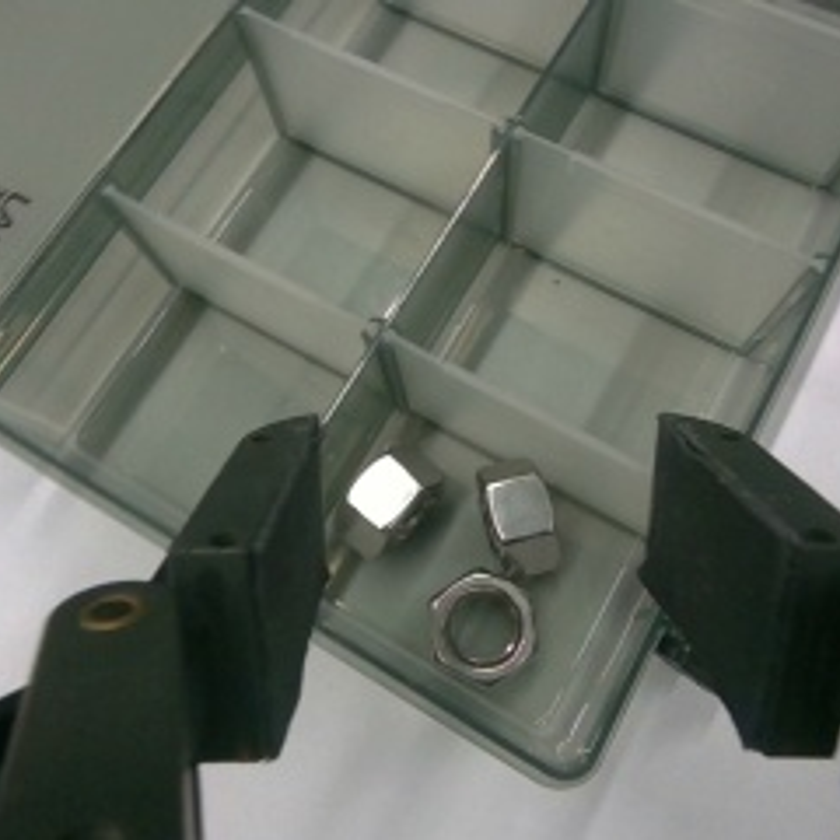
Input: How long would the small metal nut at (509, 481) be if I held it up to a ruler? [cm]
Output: 2.3 cm
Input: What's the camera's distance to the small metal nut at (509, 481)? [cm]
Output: 15.6 cm
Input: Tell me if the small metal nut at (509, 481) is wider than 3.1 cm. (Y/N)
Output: N
